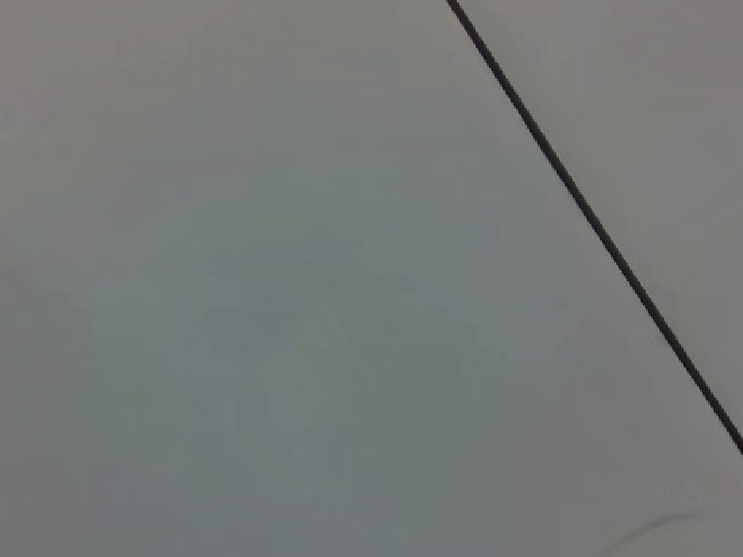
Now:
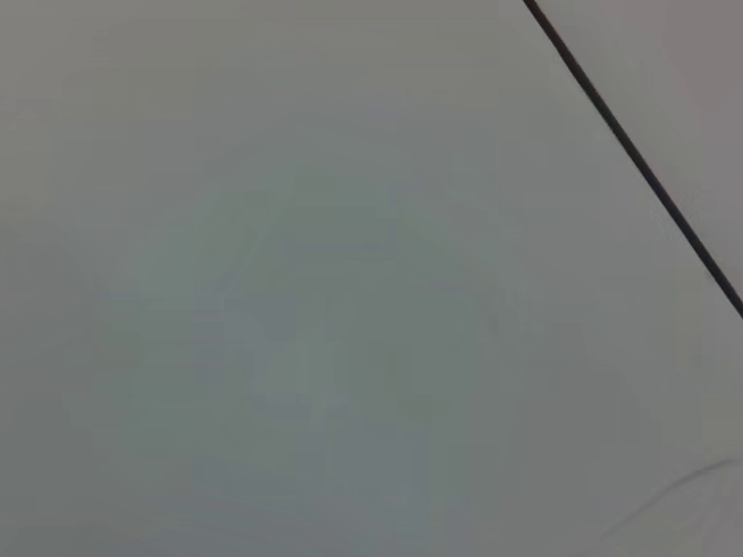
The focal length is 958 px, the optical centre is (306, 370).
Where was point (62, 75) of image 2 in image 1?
[53, 124]
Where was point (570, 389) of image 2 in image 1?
[531, 442]
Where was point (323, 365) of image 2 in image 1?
[296, 411]
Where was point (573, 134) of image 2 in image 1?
[538, 201]
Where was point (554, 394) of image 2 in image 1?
[516, 446]
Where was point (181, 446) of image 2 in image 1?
[157, 485]
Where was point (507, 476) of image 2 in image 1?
[470, 524]
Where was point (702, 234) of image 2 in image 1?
[657, 300]
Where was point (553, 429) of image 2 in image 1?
[514, 479]
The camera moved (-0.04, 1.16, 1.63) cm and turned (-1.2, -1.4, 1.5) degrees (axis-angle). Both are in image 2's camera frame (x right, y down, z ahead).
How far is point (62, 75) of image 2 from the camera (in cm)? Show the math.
In image 1: (53, 124)
Lens distortion: small
Corrected for the turn = (53, 124) rotated by (1.2, 1.4, -1.5) degrees = (70, 111)
Shift in y = 111 - 75 = 36 px
Pixels from centre = 111 - 370 = -259 px
Depth = (focal length × move down - pixels from centre × move ahead) / shift = (958 × 1.16 - (-259) × 1.63) / 36 = (1111.28 - (-422.17)) / 36 = 1533.45 / 36 = 42.6 cm
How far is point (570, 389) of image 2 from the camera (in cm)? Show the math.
In image 1: (531, 442)
Lens distortion: small
Corrected for the turn = (531, 442) rotated by (1.2, 1.4, -1.5) degrees = (557, 416)
Shift in y = 416 - 389 = 27 px
Pixels from centre = 416 - 370 = 46 px
Depth = (focal length × move down - pixels from centre × move ahead) / shift = (958 × 1.16 - 46 × 1.63) / 27 = (1111.28 - 74.98) / 27 = 1036.3 / 27 = 38.4 cm
